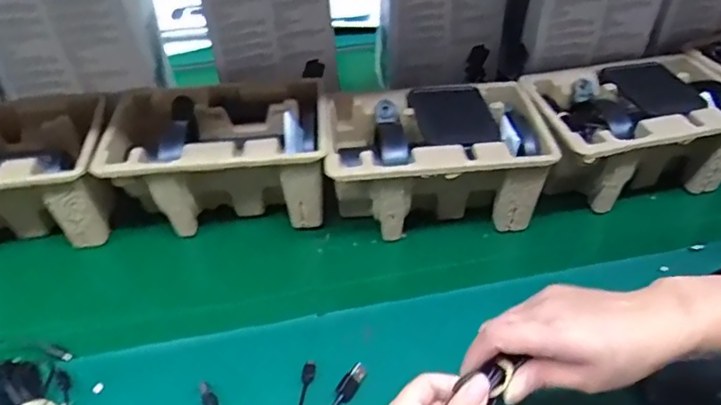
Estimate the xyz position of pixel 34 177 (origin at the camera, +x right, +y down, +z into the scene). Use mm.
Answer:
(-300, -23, 528)

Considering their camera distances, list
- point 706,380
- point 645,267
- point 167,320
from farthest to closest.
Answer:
1. point 167,320
2. point 645,267
3. point 706,380

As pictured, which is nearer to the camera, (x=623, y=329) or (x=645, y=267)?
(x=623, y=329)

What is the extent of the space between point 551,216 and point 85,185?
19.19 inches

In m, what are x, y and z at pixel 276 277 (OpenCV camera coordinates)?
(-0.091, 0.081, 0.619)

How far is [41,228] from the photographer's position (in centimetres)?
61.9

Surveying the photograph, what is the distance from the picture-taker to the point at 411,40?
0.703 metres

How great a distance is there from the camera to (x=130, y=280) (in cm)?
64.1

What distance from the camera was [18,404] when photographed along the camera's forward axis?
0.460 meters

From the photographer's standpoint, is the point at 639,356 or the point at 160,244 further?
the point at 160,244

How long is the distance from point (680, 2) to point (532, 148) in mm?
317

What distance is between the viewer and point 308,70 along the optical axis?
72.8cm

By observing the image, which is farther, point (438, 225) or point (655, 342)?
point (438, 225)

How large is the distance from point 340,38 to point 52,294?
567 millimetres

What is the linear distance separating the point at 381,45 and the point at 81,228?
0.441m

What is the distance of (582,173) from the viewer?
599mm

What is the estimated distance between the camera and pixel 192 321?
65.1 centimetres

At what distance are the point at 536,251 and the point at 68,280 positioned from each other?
51.9cm

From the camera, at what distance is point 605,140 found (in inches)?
22.08

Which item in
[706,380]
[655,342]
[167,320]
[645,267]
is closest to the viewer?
[655,342]

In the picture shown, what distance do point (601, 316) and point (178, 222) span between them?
1.407 feet

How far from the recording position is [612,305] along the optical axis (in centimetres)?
36.5

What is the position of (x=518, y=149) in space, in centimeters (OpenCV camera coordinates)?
(15.9, -5.4, 57.6)
